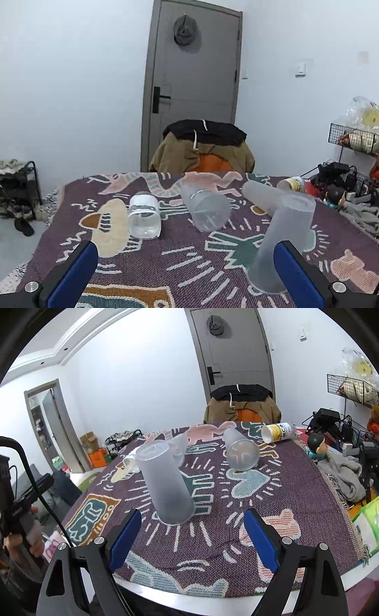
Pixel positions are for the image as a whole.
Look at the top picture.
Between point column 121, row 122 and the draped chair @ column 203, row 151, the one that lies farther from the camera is point column 121, row 122.
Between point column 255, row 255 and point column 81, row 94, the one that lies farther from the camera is point column 81, row 94.
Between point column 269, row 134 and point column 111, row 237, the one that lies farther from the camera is point column 269, row 134.
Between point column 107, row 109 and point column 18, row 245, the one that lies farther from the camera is point column 107, row 109.
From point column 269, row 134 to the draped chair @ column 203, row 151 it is 2.0 ft.
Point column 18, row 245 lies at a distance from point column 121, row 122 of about 4.5 ft.
